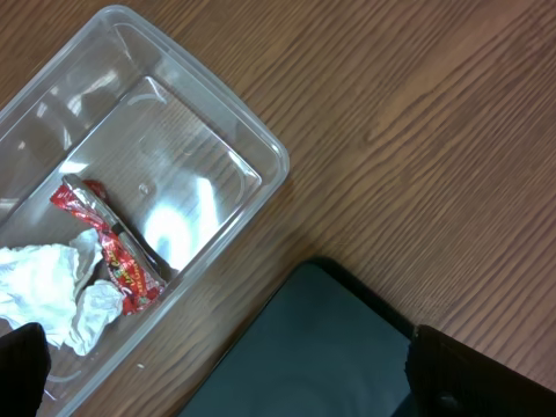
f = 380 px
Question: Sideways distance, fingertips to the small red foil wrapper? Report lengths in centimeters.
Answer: The lateral move that lines the hand up with the small red foil wrapper is 7.6 centimetres left.

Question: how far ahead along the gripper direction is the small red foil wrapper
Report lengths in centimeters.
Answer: The gripper's remaining advance to be level with the small red foil wrapper is 19.8 centimetres.

